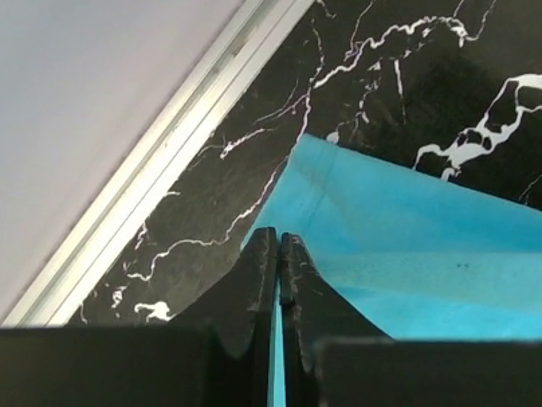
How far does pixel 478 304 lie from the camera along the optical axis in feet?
0.740

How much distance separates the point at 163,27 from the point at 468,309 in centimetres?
20.6

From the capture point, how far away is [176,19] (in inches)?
10.95

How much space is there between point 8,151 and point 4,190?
2.8cm

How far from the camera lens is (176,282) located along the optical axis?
0.287m

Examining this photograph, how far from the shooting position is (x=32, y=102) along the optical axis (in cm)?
24.2

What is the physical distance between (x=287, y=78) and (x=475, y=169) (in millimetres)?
105

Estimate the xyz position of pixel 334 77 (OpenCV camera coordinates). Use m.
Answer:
(0.033, -0.065, 0.266)

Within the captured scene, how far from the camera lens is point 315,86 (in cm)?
26.8

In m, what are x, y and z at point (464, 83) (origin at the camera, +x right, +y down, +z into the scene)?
(0.094, -0.058, 0.249)

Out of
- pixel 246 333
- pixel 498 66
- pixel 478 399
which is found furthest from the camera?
pixel 498 66

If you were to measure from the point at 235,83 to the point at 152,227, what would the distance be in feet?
0.299

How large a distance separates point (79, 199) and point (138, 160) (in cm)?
4.4

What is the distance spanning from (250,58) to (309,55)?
1.28 inches

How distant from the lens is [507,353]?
34 mm

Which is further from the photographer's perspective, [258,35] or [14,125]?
[258,35]

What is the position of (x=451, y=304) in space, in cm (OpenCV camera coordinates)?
(8.0, 4.4, 22.9)

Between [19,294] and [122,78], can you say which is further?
[19,294]

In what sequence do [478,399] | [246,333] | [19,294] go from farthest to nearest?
[19,294] → [246,333] → [478,399]

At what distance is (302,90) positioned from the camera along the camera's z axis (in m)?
0.270

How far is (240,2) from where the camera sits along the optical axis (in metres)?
0.283

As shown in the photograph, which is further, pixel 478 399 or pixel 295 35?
pixel 295 35

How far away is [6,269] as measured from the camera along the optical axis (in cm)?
31.2
